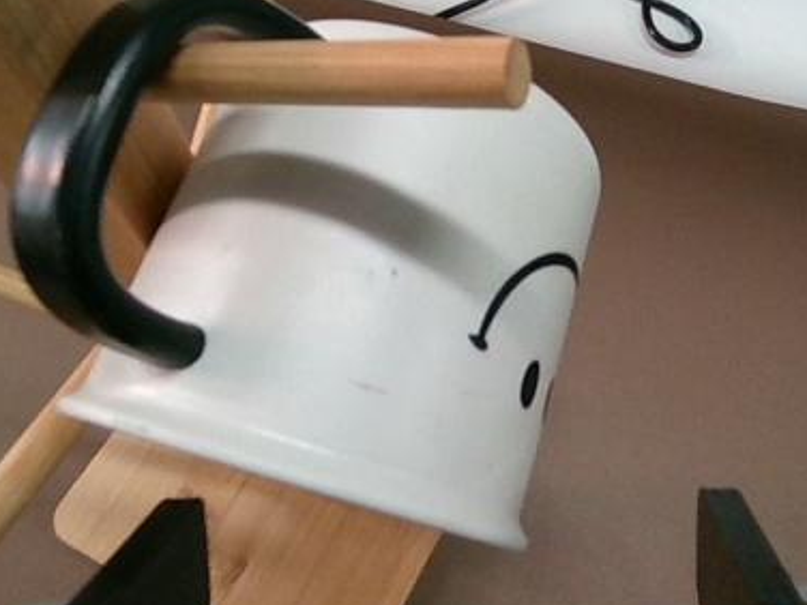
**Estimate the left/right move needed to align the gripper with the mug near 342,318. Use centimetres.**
Just about 1.7 centimetres to the left.

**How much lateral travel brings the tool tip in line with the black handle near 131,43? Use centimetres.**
Looks like 4.4 centimetres to the left.

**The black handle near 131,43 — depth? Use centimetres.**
Roughly 12.0 centimetres from the viewpoint.

